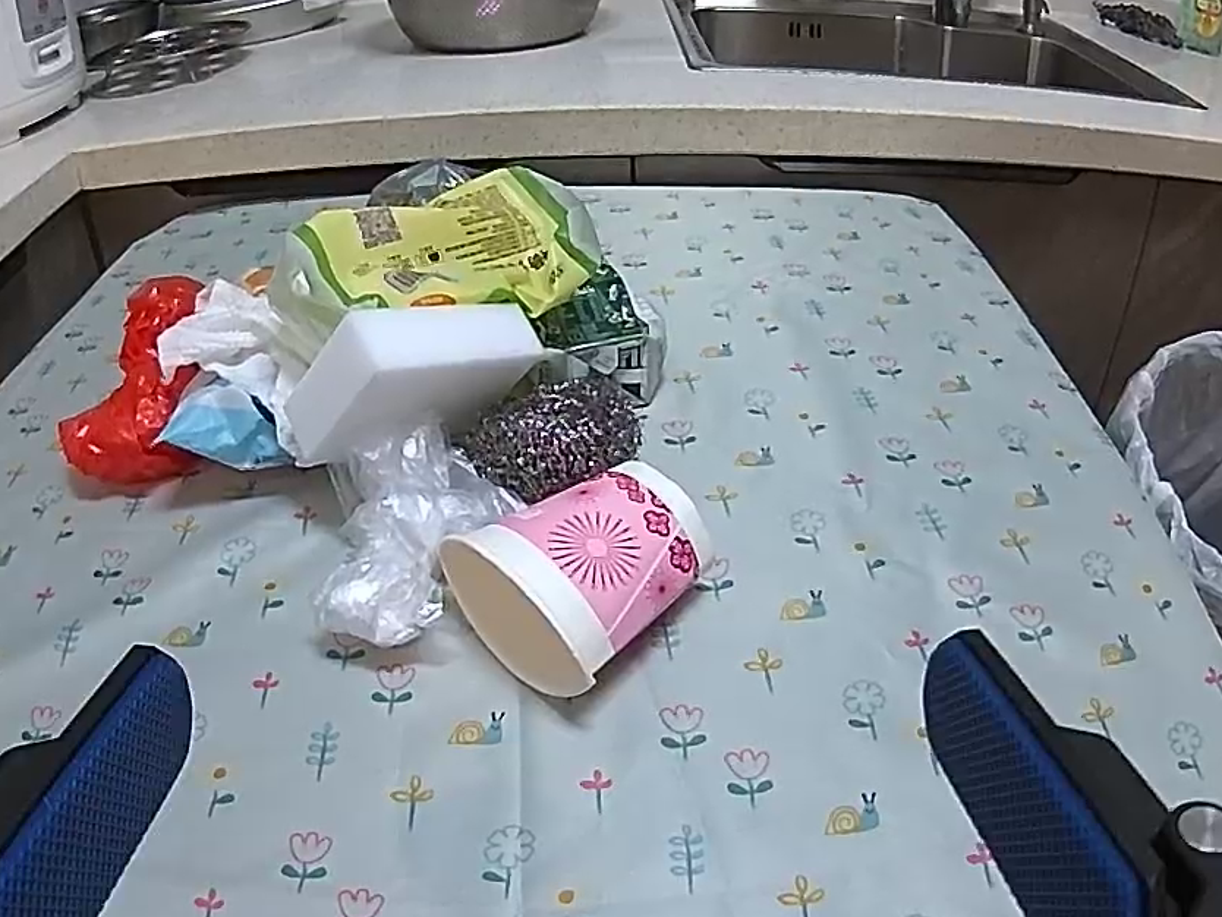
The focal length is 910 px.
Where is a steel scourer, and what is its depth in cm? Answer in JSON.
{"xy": [548, 434], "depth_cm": 38.9}
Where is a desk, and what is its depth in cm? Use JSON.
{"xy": [548, 895], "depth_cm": 25.1}
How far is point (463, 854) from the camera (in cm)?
26.5
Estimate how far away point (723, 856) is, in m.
0.258
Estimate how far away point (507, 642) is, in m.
0.323
